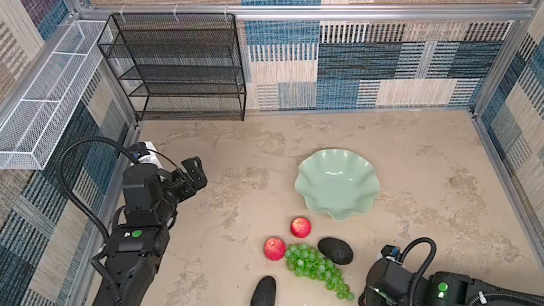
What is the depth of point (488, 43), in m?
1.083
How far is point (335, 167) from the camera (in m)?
1.050
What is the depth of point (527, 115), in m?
1.020
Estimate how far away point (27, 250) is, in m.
0.774
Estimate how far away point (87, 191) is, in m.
1.002
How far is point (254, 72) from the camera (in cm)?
115.1
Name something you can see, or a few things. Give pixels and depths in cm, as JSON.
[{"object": "black wire mesh shelf", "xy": [164, 66], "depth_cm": 112.5}, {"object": "white wire mesh basket", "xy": [26, 139], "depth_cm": 71.5}]
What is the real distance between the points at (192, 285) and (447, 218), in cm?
68.9
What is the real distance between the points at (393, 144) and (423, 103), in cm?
22.9
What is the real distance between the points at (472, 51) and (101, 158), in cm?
117.0
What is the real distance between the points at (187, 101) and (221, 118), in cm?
12.9
